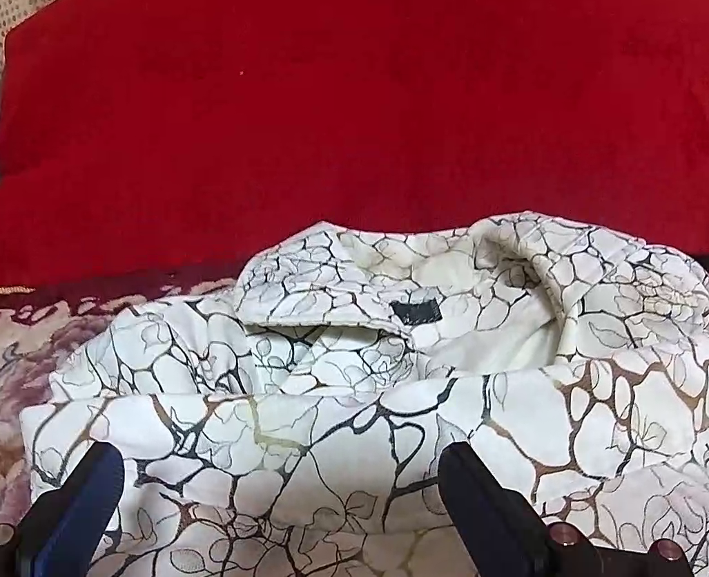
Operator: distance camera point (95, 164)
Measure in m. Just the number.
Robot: 0.468
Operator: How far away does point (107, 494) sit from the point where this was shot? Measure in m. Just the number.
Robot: 0.084
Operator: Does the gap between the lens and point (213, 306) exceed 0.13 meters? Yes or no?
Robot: Yes.
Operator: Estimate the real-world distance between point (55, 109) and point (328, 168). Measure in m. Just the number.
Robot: 0.438
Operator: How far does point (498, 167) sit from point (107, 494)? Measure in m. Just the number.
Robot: 0.449
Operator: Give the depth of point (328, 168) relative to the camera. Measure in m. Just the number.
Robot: 0.443
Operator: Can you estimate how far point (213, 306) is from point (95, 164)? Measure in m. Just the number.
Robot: 0.383
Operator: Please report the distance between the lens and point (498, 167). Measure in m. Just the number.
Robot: 0.432
